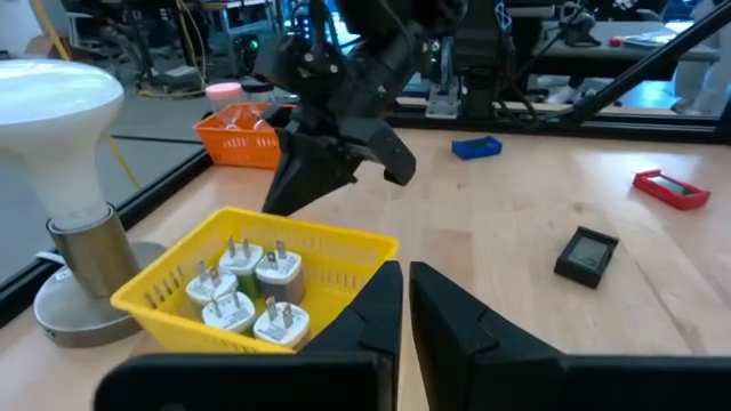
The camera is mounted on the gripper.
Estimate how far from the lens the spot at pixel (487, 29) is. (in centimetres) about 51.6 centimeters
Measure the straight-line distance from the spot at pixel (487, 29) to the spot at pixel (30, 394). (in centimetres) about 60.2 centimeters
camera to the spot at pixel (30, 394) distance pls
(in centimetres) about 23.2 centimeters
